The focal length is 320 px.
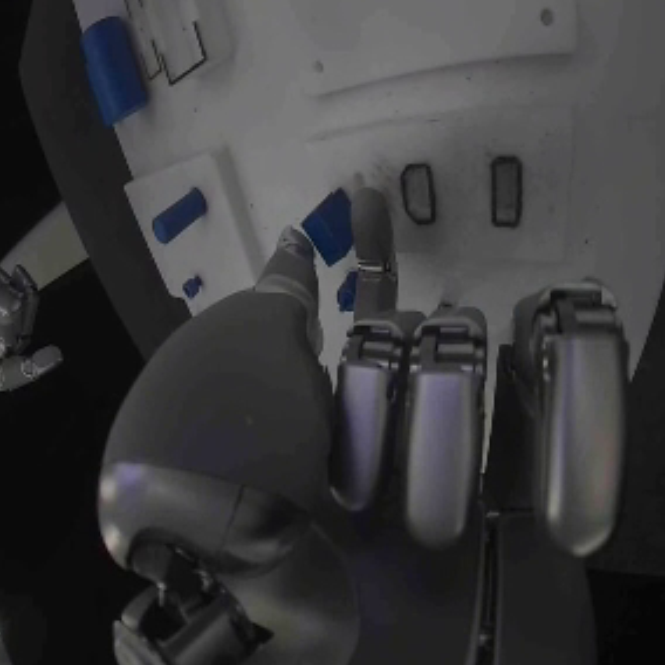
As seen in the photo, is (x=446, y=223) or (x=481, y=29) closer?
(x=481, y=29)

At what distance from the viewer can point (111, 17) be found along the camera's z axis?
5.60 inches

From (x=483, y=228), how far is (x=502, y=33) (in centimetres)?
6.2

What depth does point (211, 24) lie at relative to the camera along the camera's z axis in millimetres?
122

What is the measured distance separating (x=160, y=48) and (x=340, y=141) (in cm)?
12.0

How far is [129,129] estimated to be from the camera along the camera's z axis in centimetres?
21.9

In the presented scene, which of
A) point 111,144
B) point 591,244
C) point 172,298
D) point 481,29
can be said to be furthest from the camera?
point 172,298

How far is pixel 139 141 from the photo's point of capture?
221 millimetres

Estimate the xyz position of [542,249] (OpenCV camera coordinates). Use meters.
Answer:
(0.085, -0.025, 0.113)

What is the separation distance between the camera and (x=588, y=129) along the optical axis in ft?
0.278

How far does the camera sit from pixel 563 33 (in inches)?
2.66

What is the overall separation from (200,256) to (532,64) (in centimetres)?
23.6

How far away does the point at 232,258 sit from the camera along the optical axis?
0.218 metres

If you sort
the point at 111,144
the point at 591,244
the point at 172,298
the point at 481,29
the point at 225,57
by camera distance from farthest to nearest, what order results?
1. the point at 172,298
2. the point at 111,144
3. the point at 225,57
4. the point at 591,244
5. the point at 481,29

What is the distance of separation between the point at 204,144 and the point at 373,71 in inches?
5.12

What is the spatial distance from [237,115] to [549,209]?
16.2 centimetres

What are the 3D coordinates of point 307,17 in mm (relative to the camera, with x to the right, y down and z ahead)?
(-9, -102, 105)

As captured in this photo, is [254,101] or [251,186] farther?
[251,186]

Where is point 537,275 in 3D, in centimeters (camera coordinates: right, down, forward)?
(9.3, -1.8, 12.8)

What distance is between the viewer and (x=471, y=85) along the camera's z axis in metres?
0.099

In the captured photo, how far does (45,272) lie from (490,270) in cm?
175.4

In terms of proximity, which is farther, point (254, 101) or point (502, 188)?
point (254, 101)

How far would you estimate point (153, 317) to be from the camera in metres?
0.440
